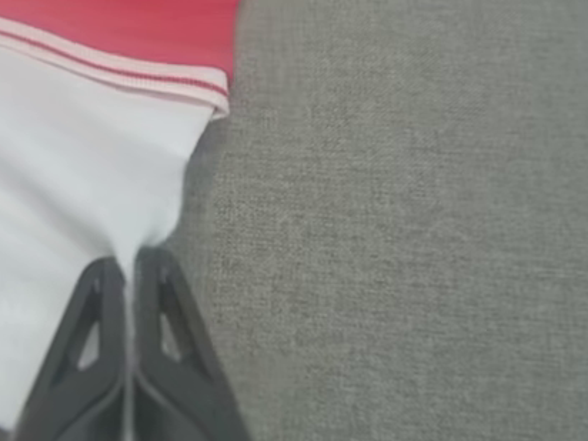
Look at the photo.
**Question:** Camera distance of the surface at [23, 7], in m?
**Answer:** 0.181 m

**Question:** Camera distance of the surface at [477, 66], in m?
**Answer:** 0.208 m

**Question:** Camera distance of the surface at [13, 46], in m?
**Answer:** 0.164 m

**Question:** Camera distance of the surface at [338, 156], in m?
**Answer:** 0.186 m

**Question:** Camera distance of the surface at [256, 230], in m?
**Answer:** 0.172 m

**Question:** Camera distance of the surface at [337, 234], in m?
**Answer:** 0.176 m

